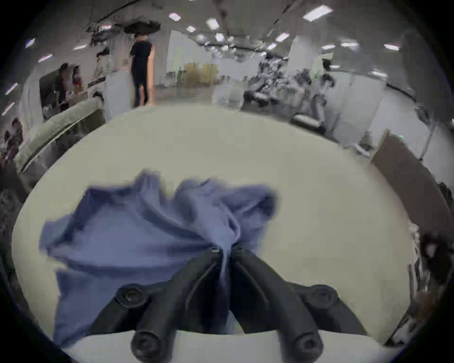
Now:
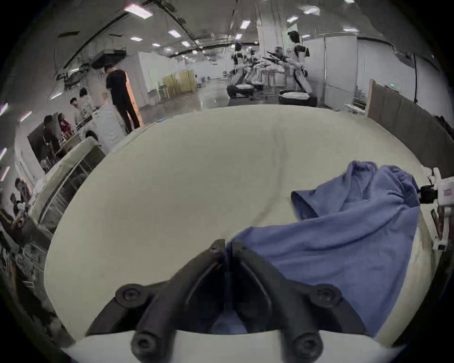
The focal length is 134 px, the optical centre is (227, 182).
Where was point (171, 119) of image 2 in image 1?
[183, 105]
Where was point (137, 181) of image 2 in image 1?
[130, 162]
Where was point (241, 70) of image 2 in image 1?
[263, 80]
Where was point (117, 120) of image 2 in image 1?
[129, 90]
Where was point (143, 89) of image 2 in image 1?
[164, 68]
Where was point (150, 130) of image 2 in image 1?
[157, 110]
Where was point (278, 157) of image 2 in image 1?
[289, 181]
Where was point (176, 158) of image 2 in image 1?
[180, 150]
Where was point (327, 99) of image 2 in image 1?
[336, 132]
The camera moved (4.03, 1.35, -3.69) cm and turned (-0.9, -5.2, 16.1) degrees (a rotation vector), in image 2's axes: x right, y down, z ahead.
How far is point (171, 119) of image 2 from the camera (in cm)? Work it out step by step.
Same point in image 1: (183, 105)
Lens distortion: too large to triangulate
Depth ≈ 77.2 cm
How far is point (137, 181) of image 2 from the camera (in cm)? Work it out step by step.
Same point in image 1: (130, 162)
Lens distortion: too large to triangulate
Depth ≈ 33.3 cm
